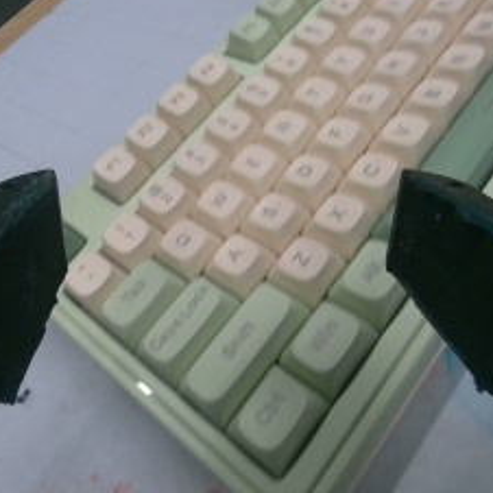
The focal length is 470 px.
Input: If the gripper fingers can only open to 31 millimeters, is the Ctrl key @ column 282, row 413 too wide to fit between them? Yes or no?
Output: No
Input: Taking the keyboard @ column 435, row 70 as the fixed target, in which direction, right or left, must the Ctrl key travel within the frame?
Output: Right
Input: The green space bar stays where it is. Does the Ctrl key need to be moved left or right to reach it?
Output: Right
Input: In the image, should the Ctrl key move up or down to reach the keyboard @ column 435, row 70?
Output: Up
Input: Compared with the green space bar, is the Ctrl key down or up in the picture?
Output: Down
